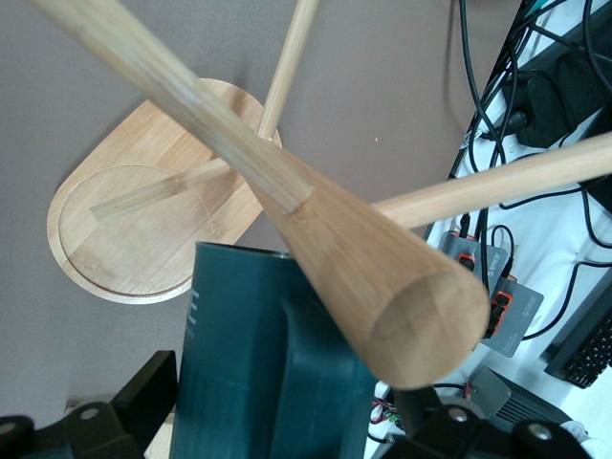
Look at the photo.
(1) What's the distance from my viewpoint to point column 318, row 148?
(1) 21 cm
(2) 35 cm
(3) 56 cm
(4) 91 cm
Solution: 2
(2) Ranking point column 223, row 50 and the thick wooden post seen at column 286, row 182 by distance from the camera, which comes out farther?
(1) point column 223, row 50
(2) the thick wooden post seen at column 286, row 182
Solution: 1
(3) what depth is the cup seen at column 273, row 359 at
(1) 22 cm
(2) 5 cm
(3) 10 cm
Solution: 3
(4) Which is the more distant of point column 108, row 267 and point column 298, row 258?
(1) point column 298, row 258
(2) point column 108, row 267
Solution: 2
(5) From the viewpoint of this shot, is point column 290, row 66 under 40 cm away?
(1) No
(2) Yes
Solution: 2
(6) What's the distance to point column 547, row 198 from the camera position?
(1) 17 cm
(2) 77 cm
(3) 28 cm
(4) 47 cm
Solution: 4
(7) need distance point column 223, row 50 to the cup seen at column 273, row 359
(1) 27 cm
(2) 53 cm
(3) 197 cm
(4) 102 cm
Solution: 1
